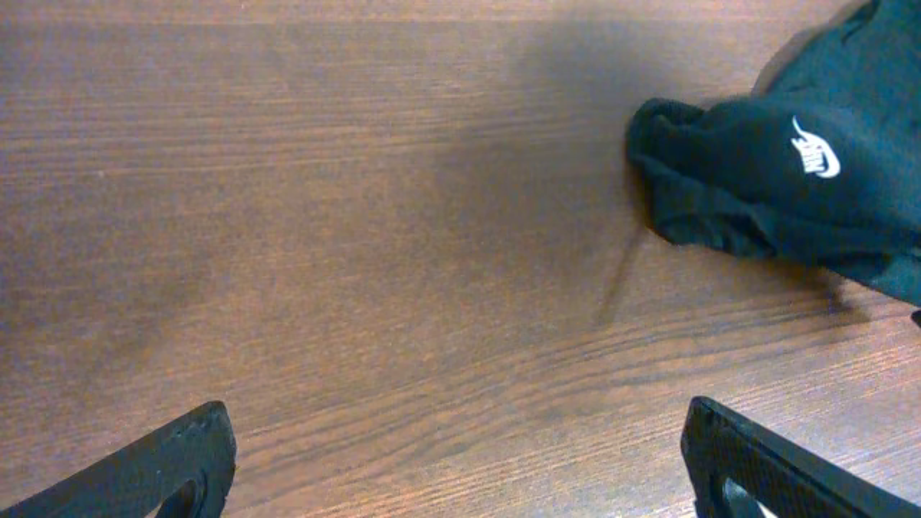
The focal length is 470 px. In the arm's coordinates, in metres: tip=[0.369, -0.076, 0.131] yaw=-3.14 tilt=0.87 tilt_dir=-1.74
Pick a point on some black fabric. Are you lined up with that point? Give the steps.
Black fabric: pixel (753, 199)
Spot straight below the gripper: (399, 442)
Offset right in the picture ≈ 0.222 m
Offset up in the picture ≈ 0.151 m
Picture right, in the arm's axes = (cos(yaw), sin(yaw)) = (cos(-3.14), sin(-3.14)) = (-1.000, -0.002)
Picture up, in the arm's axes = (-sin(yaw), cos(yaw)) = (0.002, -1.000)
Move = offset right · picture right + offset up · picture up = 0.222 · (-1.000, -0.002) + 0.151 · (0.002, -1.000) = (-0.222, -0.151) m
Goal = tip + move = (0.369, -0.076) + (-0.222, -0.151) = (0.147, -0.227) m
Length of the move = √((-0.222)² + (-0.151)²) = 0.268 m
Lined up (within 0.02 m)? 0.268 ≥ 0.02, so no
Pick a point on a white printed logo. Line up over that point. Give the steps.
White printed logo: pixel (820, 160)
Spot straight below the gripper: (399, 442)
Offset right in the picture ≈ 0.263 m
Offset up in the picture ≈ 0.175 m
Picture right, in the arm's axes = (cos(yaw), sin(yaw)) = (cos(-3.14), sin(-3.14)) = (-1.000, -0.002)
Picture up, in the arm's axes = (-sin(yaw), cos(yaw)) = (0.002, -1.000)
Move = offset right · picture right + offset up · picture up = 0.263 · (-1.000, -0.002) + 0.175 · (0.002, -1.000) = (-0.263, -0.176) m
Goal = tip + move = (0.369, -0.076) + (-0.263, -0.176) = (0.106, -0.252) m
Length of the move = √((-0.263)² + (-0.176)²) = 0.316 m
Lined up before the move (within 0.02 m)? 0.316 ≥ 0.02, so no
